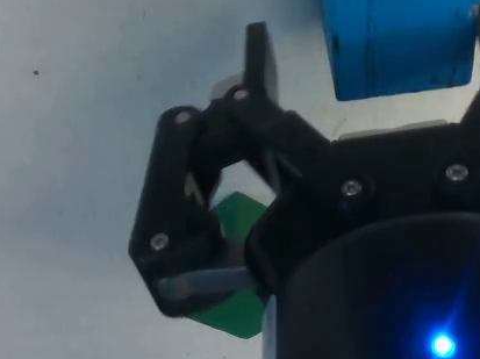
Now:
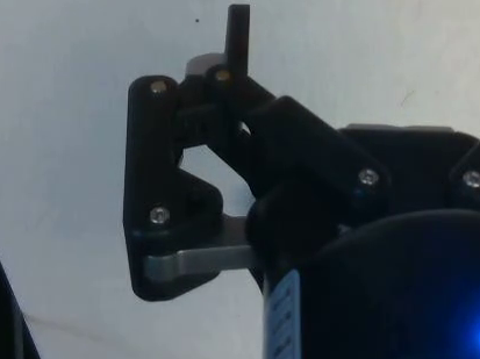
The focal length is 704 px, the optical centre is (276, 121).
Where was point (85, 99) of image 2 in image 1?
out of view
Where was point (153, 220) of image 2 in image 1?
moved
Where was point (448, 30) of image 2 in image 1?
hidden
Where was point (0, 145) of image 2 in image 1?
out of view
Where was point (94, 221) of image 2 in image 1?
out of view
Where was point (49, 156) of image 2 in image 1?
out of view
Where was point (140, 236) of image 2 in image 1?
on the gripper
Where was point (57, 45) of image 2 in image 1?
out of view
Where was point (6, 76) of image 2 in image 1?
out of view
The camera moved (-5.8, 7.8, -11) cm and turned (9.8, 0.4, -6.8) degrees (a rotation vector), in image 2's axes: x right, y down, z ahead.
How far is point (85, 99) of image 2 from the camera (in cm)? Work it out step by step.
In image 1: out of view, so can't triangulate
Depth ≈ 45.1 cm
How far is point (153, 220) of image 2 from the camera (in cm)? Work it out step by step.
In image 1: it moved, so can't triangulate
Depth ≈ 14.7 cm
